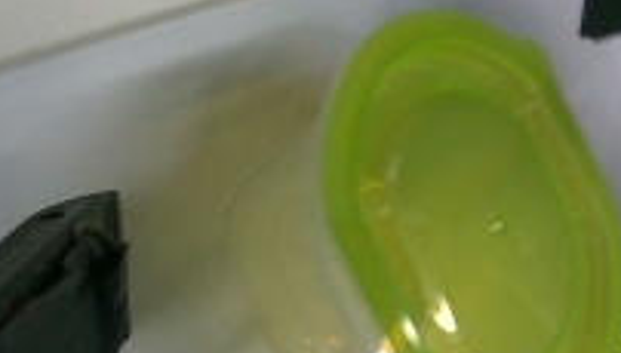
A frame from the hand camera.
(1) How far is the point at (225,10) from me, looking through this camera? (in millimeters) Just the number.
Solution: 204
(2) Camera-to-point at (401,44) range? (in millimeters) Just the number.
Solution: 149
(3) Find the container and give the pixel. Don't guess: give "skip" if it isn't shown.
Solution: (471,225)
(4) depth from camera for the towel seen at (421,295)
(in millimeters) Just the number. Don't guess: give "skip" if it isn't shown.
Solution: skip
